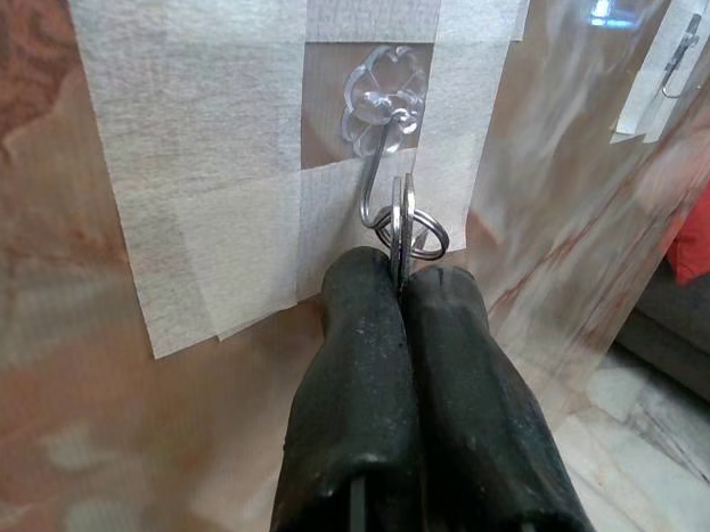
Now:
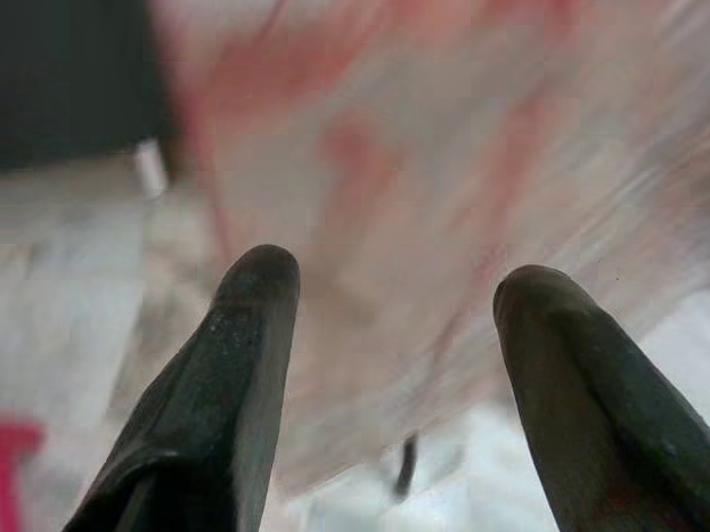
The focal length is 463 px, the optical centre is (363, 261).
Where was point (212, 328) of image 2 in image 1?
on the gripper
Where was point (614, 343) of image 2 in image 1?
on the gripper
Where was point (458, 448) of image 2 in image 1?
out of view
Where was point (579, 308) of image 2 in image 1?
on the gripper
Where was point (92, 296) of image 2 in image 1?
out of view
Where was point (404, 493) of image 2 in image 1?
out of view
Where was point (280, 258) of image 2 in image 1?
on the gripper
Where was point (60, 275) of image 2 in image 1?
out of view
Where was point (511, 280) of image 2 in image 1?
on the gripper
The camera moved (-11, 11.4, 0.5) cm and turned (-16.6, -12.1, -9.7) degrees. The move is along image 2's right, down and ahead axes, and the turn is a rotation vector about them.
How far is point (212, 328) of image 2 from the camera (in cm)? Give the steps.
Same point in image 1: it moves with the camera, so can't triangulate
Estimated depth ~ 6.6 cm
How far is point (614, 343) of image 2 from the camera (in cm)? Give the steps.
Same point in image 1: it moves with the camera, so can't triangulate
Estimated depth ~ 6.8 cm
